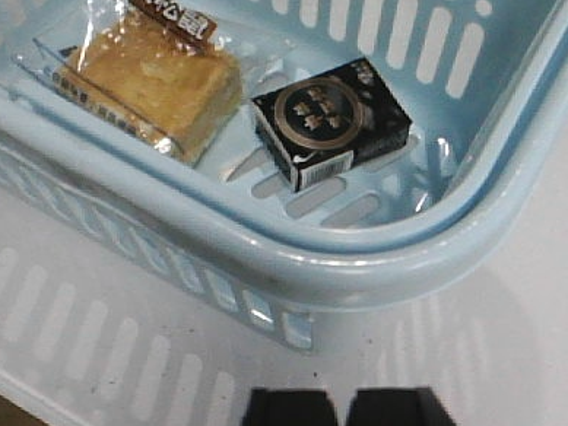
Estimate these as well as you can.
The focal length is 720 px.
The image puts the small black tissue pack at a depth of 0.397 meters.
The small black tissue pack is approximately 0.078 meters in width.
Measured from the camera, the wrapped golden-brown bread is 0.374 meters away.
